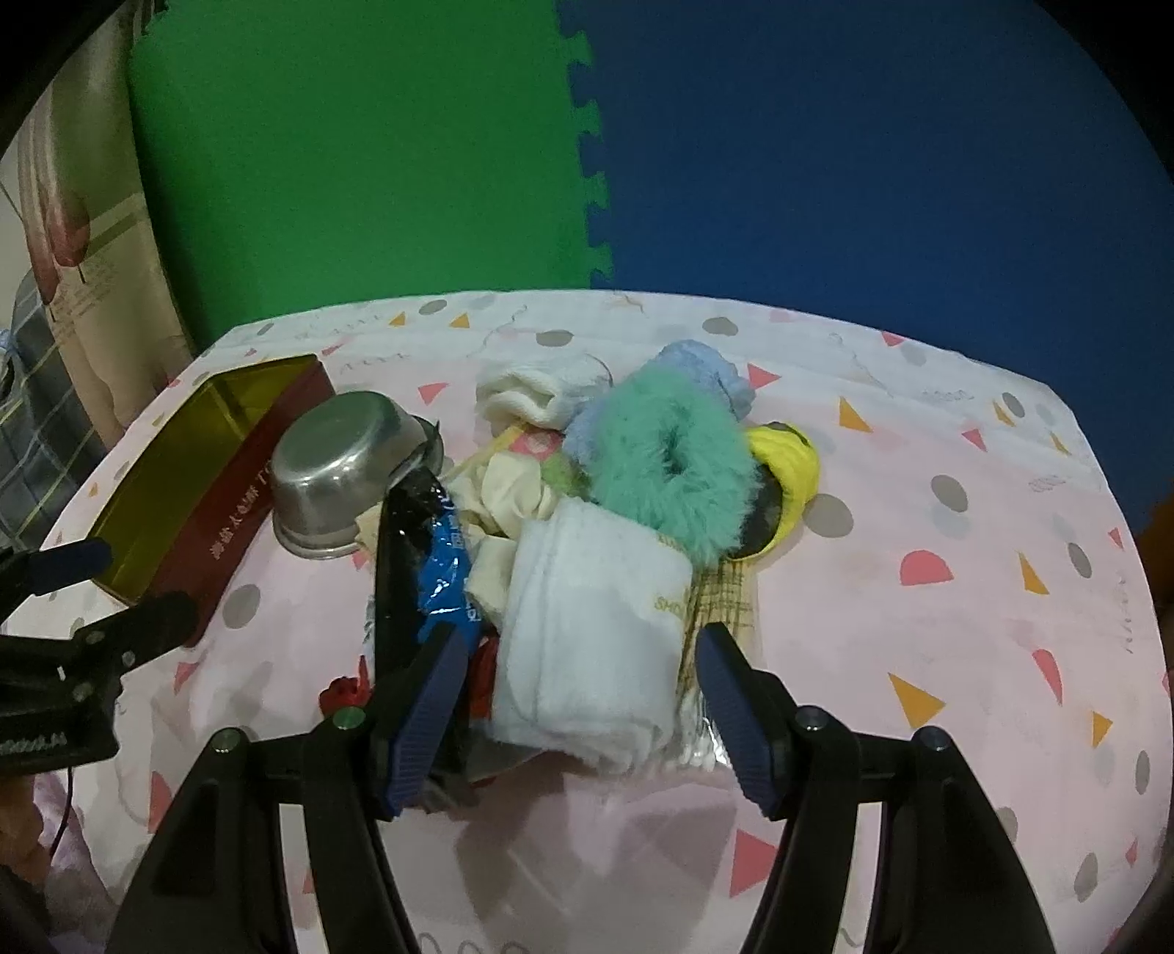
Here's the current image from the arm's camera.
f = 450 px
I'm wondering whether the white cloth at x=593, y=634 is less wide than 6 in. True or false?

true

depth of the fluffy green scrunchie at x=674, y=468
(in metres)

roughly 0.182 m

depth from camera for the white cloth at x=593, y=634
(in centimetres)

roughly 12.7 cm

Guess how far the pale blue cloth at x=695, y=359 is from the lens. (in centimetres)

roughly 22.7 cm

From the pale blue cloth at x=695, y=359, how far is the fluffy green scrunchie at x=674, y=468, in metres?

roughly 0.081 m

